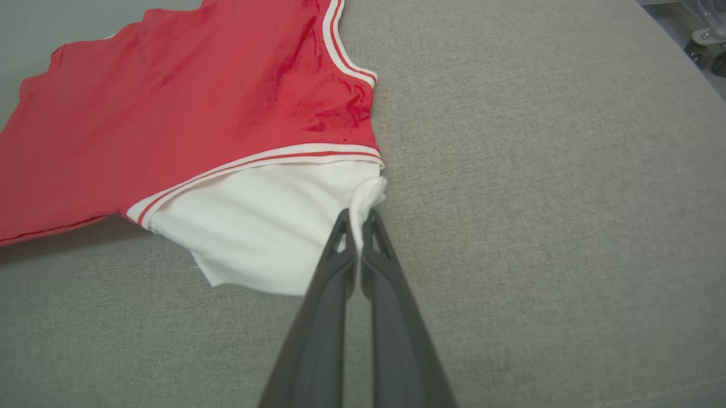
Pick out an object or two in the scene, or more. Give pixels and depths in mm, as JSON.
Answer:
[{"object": "white cloth", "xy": [261, 226], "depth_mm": 153}]

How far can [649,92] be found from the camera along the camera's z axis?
198 millimetres

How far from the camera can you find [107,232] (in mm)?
219

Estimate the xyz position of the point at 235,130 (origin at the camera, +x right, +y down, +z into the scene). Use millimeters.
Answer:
(-100, -57, 220)

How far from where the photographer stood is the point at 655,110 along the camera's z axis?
0.629 ft

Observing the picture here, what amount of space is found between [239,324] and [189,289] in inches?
1.82

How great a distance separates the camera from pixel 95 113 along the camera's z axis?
266mm

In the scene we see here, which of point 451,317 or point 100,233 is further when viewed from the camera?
point 100,233

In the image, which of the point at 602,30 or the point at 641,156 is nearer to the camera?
the point at 641,156

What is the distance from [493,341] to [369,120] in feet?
0.56

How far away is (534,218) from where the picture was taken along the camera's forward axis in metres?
0.18

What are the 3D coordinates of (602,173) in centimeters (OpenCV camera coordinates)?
(16.0, -1.8, 18.0)

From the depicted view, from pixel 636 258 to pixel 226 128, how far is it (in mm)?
295

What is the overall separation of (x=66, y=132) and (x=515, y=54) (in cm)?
42.4

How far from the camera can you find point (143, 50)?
0.29m

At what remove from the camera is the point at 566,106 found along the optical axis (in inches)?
7.95

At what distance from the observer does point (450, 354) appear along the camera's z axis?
15.7cm

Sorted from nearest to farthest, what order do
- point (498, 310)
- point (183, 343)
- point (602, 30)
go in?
point (498, 310)
point (183, 343)
point (602, 30)
